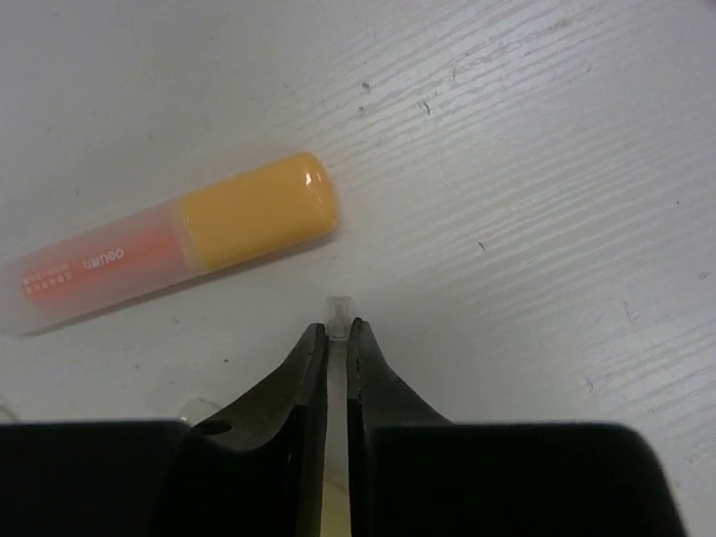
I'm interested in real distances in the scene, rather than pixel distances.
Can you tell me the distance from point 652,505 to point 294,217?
114mm

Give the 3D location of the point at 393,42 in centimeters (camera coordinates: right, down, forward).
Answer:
(1.0, -6.6, 14.1)

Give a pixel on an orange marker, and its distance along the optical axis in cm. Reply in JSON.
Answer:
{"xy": [161, 248], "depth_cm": 13.9}

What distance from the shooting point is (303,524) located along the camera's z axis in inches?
2.85

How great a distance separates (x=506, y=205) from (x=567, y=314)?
3.7 cm

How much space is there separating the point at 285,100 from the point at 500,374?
4.13 inches

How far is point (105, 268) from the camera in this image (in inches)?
5.63

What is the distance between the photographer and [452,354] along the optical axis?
0.148m

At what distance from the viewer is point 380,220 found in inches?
5.76

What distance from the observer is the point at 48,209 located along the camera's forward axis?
0.517ft

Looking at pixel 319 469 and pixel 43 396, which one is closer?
pixel 319 469

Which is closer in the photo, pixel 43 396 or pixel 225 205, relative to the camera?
pixel 225 205

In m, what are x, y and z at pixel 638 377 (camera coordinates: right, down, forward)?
(0.083, 0.032, 0.143)

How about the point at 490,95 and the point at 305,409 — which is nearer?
the point at 305,409

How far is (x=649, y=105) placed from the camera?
5.32 inches

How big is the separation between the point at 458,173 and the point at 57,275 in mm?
124

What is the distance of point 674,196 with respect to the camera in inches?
5.39

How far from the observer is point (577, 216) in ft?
0.460
